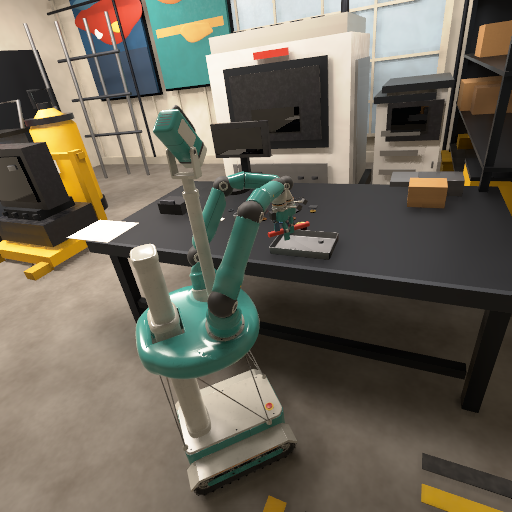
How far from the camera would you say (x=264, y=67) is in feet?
12.210

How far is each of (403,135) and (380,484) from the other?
335.7 cm

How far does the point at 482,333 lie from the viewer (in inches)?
62.29

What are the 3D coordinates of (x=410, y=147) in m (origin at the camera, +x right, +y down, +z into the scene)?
(1.743, -1.224, 3.753)

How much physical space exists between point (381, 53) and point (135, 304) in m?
5.281

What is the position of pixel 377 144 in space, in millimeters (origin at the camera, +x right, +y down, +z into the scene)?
(1416, -1299, 3877)

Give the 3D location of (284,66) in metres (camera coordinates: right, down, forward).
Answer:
(0.311, -2.069, 3.633)

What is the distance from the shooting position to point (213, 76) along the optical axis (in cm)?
405.7

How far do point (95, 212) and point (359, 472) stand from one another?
4.134 m

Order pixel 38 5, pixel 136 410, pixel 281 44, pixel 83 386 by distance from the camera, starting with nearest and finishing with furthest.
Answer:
1. pixel 136 410
2. pixel 83 386
3. pixel 281 44
4. pixel 38 5

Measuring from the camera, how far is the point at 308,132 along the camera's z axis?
3857 mm

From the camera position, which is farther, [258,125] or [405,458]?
[258,125]

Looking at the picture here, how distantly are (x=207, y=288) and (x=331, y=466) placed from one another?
1126mm

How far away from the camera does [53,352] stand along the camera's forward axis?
2.655 meters

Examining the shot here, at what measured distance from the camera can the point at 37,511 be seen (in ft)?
5.427

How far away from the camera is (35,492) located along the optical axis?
1734 millimetres

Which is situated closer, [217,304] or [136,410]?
[217,304]

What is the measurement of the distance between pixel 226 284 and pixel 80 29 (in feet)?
27.796

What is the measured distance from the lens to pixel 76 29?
7.309 meters

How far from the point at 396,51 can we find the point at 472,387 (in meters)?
5.227

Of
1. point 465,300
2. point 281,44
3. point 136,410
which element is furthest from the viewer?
point 281,44

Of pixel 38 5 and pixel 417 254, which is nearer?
pixel 417 254

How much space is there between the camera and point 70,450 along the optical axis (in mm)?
1913
